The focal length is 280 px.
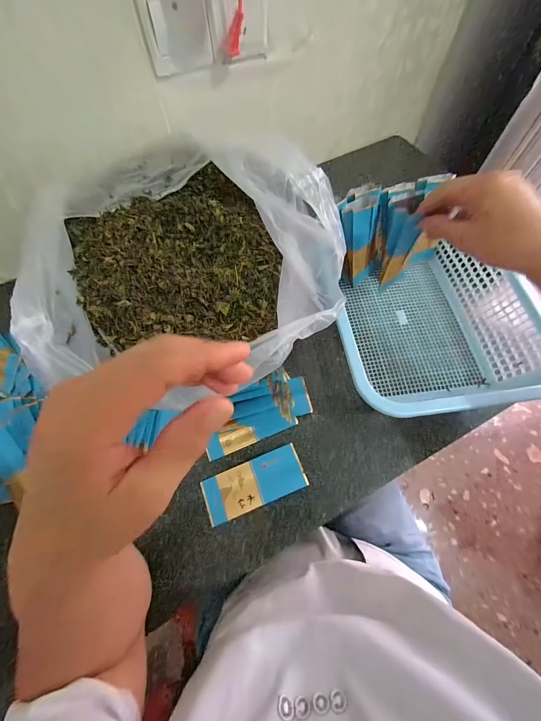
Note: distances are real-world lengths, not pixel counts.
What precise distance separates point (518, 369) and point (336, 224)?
1.009 ft

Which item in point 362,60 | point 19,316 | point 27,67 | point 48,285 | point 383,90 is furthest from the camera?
point 383,90

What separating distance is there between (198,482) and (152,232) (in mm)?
315

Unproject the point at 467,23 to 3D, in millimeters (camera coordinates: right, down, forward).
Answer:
(378, -648, 532)

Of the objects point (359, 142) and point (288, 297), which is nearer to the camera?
point (288, 297)

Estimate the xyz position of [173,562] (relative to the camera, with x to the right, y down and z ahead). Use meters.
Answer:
(-0.113, 0.234, 0.321)

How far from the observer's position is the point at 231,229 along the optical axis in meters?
0.354

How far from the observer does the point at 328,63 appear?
47.9 centimetres

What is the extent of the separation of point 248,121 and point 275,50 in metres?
0.095

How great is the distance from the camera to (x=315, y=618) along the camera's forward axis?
25.1 cm

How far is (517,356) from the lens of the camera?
37.0 cm

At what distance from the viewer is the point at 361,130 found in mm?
609

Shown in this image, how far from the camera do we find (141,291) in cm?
28.4

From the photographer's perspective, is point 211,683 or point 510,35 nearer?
point 211,683

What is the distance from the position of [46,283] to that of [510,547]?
55.66 inches

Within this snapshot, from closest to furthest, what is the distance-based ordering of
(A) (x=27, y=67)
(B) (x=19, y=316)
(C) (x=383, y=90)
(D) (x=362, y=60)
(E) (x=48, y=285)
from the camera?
(B) (x=19, y=316) < (E) (x=48, y=285) < (A) (x=27, y=67) < (D) (x=362, y=60) < (C) (x=383, y=90)

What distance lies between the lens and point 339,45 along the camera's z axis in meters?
0.466

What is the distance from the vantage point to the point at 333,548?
370mm

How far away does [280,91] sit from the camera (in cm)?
47.5

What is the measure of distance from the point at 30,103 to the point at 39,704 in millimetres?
615

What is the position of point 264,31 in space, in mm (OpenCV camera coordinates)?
(-9, -482, 406)

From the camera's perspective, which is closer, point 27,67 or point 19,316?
point 19,316

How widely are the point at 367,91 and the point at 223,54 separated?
31.0 cm
